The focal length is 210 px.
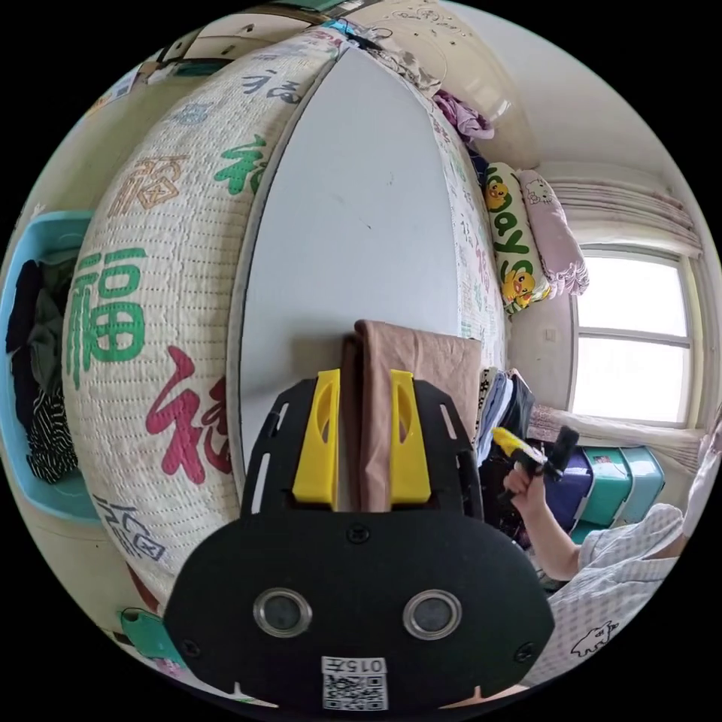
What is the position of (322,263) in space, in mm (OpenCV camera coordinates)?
(-40, -101, 186)

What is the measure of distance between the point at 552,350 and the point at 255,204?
1.88m

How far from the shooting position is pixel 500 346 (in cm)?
106.2

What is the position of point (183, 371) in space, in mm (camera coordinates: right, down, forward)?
(-134, 2, 124)

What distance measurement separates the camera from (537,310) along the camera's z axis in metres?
1.26

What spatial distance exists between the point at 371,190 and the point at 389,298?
158 millimetres

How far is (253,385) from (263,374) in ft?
0.04

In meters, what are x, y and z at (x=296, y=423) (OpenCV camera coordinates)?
(-0.028, 0.023, 0.085)

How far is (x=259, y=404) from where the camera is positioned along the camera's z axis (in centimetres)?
15.0

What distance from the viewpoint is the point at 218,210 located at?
126mm

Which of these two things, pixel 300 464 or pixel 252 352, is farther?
pixel 252 352

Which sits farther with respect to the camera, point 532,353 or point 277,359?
point 532,353

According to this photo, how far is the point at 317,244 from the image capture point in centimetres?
18.0

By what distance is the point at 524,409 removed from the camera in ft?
2.87

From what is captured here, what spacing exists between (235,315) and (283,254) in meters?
0.07

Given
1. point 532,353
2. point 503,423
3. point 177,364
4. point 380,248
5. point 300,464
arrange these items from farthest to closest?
point 532,353 > point 503,423 > point 380,248 > point 177,364 > point 300,464

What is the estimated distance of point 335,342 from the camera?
7.90 inches

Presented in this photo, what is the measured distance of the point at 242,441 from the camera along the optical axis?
5.67 inches

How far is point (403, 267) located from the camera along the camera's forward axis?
281 millimetres

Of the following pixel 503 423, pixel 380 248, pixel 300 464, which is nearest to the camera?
pixel 300 464

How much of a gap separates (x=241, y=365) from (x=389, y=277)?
0.20 meters

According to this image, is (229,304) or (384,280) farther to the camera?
(384,280)

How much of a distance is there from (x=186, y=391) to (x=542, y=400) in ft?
6.32
